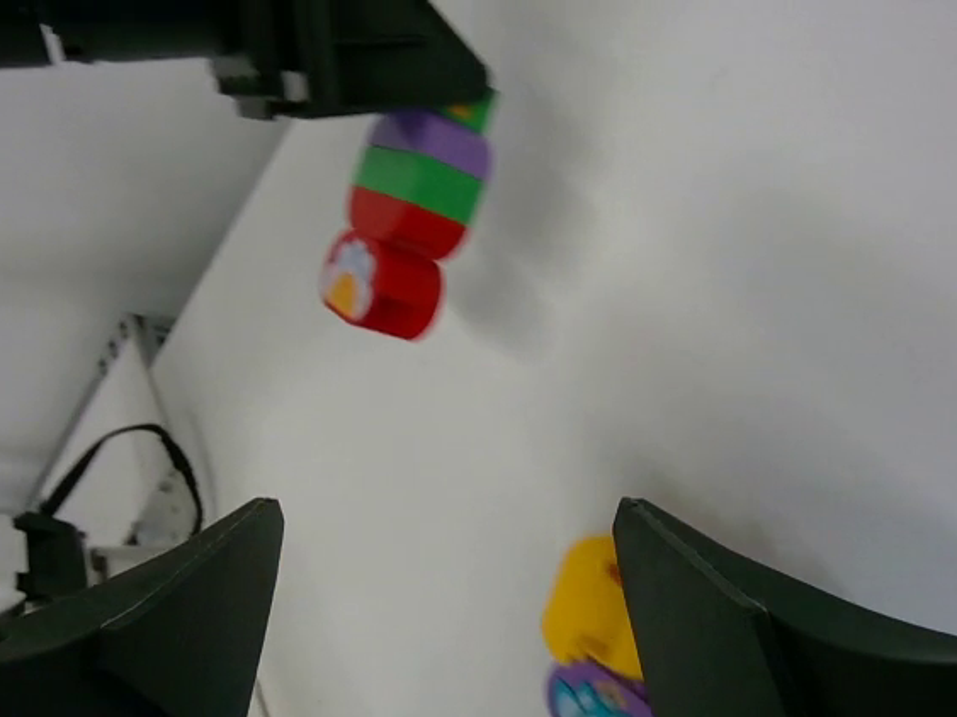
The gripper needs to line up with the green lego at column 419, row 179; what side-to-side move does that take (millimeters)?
Left by 12 mm
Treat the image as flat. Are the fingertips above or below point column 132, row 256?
Below
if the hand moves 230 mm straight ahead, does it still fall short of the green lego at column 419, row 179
No
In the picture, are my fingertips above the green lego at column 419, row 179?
No
